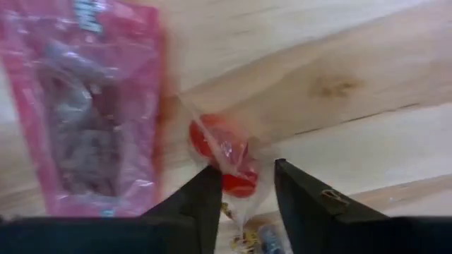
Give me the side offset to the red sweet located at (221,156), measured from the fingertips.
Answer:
Close to 1.3cm left.
